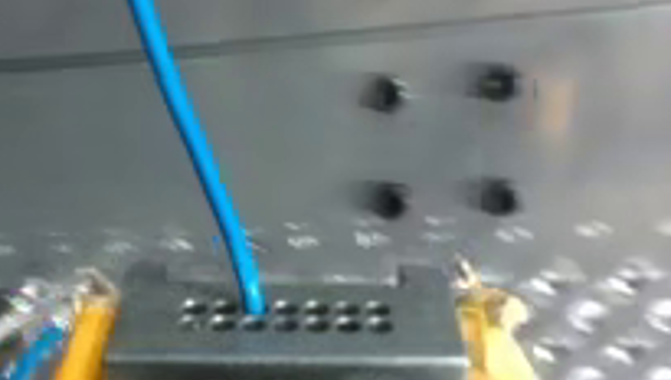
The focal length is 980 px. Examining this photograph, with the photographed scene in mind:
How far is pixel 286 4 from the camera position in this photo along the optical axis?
11.49 inches

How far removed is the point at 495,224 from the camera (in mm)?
293

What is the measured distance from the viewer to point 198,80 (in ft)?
0.995

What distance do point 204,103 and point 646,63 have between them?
0.127m

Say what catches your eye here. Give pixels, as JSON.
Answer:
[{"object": "grey connector", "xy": [283, 348]}]

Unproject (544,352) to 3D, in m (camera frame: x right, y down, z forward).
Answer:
(0.063, 0.049, 0.298)

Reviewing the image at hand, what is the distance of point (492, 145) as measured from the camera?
0.943ft

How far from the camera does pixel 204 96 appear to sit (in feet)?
0.997

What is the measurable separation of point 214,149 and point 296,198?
30mm

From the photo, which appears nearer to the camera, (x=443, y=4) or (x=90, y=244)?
(x=443, y=4)

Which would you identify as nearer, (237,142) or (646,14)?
(646,14)

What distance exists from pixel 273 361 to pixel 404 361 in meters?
0.015

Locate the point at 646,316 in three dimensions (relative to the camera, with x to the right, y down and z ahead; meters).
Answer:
(0.090, 0.037, 0.289)

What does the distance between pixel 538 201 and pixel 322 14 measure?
0.082m

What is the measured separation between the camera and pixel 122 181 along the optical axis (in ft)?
1.039

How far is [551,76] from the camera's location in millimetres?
280

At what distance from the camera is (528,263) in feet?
0.962
